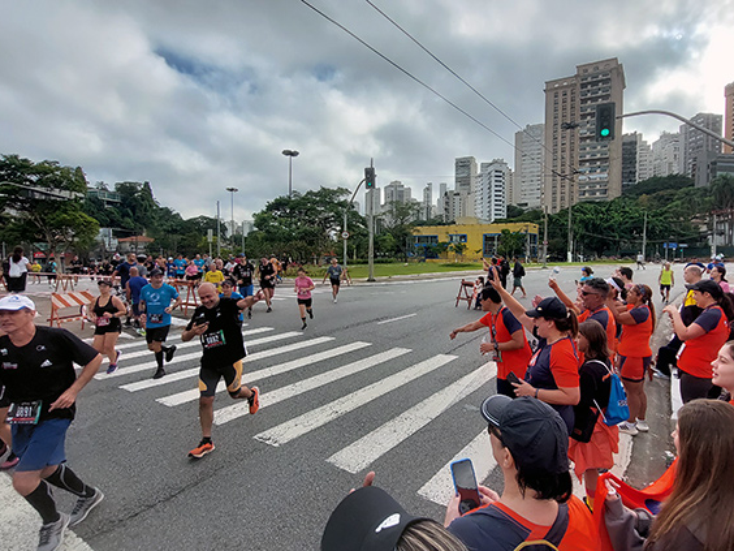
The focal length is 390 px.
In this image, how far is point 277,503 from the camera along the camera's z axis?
3.40 metres

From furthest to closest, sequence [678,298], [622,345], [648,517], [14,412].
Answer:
[678,298] → [622,345] → [14,412] → [648,517]

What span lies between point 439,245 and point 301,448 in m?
67.4

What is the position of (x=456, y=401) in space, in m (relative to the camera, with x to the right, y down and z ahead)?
(1.32, 1.84, 5.66)

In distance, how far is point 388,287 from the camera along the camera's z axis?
2260 cm

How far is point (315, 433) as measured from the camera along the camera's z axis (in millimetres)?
4724

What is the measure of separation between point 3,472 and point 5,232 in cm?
3981

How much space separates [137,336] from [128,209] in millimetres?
82264

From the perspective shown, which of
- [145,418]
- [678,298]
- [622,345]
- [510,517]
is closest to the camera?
[510,517]

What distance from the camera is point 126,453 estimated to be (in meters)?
4.34

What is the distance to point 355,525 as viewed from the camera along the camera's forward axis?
901mm

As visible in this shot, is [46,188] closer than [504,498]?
No

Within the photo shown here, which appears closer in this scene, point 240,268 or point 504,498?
point 504,498

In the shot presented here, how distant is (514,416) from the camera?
4.59ft

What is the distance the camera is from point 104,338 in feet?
24.5

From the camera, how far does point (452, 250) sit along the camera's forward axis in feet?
239

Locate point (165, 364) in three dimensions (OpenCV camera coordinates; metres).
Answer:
(-3.77, 1.67, 7.73)

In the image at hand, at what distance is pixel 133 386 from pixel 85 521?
3.61 metres

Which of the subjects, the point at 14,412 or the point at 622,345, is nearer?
the point at 14,412

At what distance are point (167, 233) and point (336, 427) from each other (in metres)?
85.6

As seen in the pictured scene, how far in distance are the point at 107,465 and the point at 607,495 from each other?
4.47 metres

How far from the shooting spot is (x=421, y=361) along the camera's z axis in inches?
301

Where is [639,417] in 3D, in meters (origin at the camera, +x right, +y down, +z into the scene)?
(3.28, 1.70, 4.51)
